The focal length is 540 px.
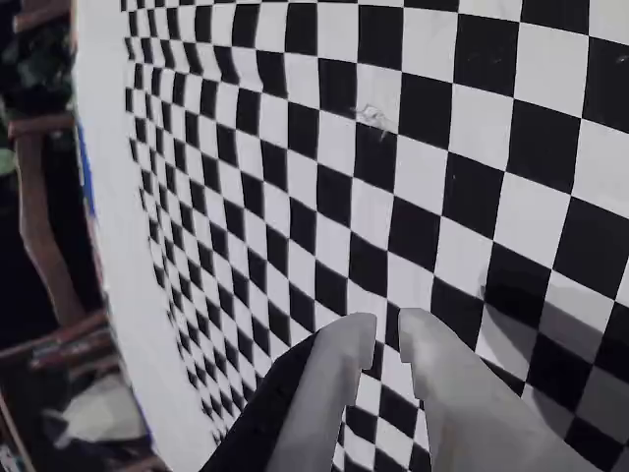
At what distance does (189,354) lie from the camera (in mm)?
407

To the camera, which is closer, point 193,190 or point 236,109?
point 236,109

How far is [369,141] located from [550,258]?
73 millimetres

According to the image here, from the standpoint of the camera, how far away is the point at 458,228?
155mm

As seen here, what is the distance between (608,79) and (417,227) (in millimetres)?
81

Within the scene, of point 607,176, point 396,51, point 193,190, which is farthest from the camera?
point 193,190

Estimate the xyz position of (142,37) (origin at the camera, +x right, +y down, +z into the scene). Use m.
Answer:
(-0.142, -0.131, 0.316)

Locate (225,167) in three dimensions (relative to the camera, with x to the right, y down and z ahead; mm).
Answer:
(-63, -32, 261)

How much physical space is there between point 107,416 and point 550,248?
152.7cm

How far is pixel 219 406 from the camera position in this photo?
388 millimetres

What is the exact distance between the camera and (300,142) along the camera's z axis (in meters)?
0.206

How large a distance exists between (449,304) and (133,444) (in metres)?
1.542

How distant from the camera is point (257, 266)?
264 millimetres

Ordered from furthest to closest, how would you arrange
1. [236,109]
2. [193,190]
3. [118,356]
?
[118,356]
[193,190]
[236,109]

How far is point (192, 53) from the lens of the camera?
26.0 centimetres

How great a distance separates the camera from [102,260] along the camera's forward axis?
0.600 meters

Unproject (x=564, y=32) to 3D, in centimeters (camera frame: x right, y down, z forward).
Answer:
(5.0, -4.7, 11.1)

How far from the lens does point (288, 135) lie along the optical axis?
0.692 ft

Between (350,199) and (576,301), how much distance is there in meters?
0.090

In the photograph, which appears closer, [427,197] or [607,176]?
[607,176]

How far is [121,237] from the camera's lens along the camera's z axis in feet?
1.598

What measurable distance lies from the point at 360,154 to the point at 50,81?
0.963 meters

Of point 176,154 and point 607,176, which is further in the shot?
point 176,154
